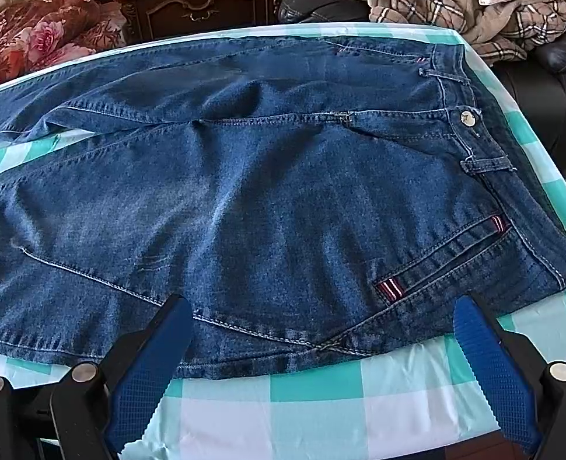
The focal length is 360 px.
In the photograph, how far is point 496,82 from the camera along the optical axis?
0.394 meters

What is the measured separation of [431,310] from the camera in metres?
0.220

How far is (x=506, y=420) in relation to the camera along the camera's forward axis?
0.067 meters

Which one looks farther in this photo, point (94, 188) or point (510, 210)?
point (94, 188)

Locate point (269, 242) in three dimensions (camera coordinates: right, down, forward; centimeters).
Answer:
(-1.0, 0.9, 26.6)

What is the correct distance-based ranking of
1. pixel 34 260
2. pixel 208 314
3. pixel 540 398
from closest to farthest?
1. pixel 540 398
2. pixel 208 314
3. pixel 34 260

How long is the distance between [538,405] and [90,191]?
1.229 ft

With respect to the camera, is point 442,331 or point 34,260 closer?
point 442,331

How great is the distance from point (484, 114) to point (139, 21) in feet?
3.728

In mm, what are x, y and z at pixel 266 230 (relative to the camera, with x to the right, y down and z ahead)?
(-12, 1, 271)

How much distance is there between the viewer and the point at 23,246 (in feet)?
0.951

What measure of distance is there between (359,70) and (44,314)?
16.10 inches

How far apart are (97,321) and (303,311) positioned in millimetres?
156

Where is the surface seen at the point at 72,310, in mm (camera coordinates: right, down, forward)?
(-170, 66, 247)

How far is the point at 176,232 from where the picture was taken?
283 millimetres

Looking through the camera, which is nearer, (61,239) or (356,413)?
(356,413)

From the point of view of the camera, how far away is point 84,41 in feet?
3.122

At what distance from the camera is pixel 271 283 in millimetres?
246

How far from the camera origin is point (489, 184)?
0.273 m

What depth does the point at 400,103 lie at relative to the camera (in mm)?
333

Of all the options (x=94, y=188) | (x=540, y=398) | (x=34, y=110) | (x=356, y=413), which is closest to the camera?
(x=540, y=398)

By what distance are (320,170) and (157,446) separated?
24.9 cm

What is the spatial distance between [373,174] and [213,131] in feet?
0.557
